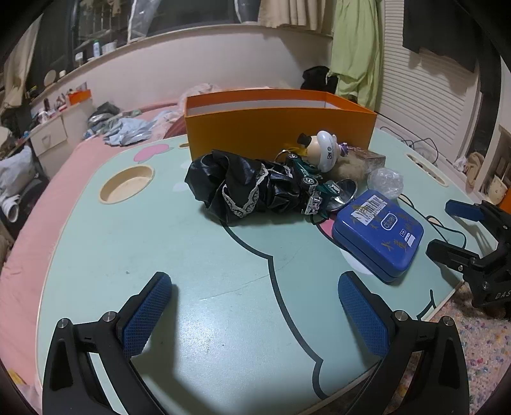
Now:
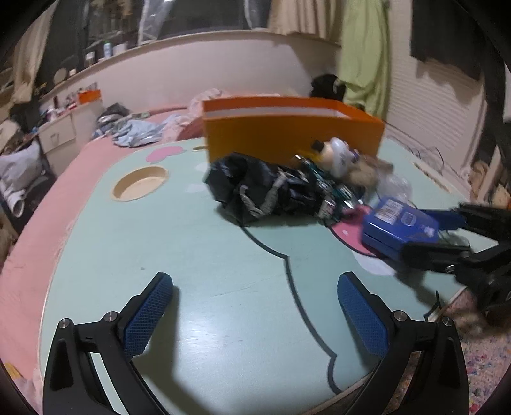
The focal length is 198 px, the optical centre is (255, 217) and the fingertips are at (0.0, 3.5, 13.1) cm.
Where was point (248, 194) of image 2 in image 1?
[229, 193]
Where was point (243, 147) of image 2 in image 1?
[227, 143]
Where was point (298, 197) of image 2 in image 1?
[283, 194]
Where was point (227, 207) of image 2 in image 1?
[210, 206]
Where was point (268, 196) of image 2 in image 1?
[251, 194]
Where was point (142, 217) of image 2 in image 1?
[128, 219]
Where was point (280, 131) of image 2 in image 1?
[265, 125]
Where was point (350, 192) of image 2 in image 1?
[338, 187]
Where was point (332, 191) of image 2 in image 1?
[318, 186]
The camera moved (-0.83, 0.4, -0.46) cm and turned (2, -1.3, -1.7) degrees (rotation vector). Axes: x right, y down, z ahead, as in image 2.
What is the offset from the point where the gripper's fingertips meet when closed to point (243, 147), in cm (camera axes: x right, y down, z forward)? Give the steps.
Match in image 1: (227, 143)
Lens distortion: small
Corrected for the turn = (227, 143) rotated by (-2, 1.3, 1.7) degrees = (234, 150)
Shift in x = 234 - 243 = -9 px, too small to triangulate
Depth by eye ≈ 18.4 cm
Right of the camera ≈ -1.2 cm
Down from the camera ≈ -6.8 cm
From the fingertips = (right, down, depth) - fingertips = (-1.2, -6.8, 18.4) - (0.0, 3.5, 13.1) = (-1.2, -10.3, 5.3) cm
Is that point where the fingertips would close? no
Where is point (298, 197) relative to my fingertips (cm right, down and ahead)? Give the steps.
Match in image 1: (283, 194)
Lens distortion: small
Corrected for the turn = (283, 194) rotated by (-2, 1.3, 1.7) degrees = (288, 202)
Shift in x = 288 - 298 = -10 px
Pixels from centre = 288 - 255 = 33 px
Depth = (focal length * move right - pixels from centre * move ahead) / shift = (198 * (-0.83) - 33 * (-0.46)) / (-10) = (-164.34 - (-15.18)) / (-10) = -149.16 / (-10) = 14.9 cm
Right of the camera = (x - centre x) * depth / focal length = (298 - 255) * 14.9 / 198 = 3.2 cm
Down from the camera = (y - centre y) * depth / focal length = (197 - 217) * 14.9 / 198 = -1.5 cm
From the fingertips = (right, down, depth) - fingertips = (3.2, -1.5, 14.9) - (0.0, 3.5, 13.1) = (3.2, -5.0, 1.8) cm
Is that point where the fingertips would close? no
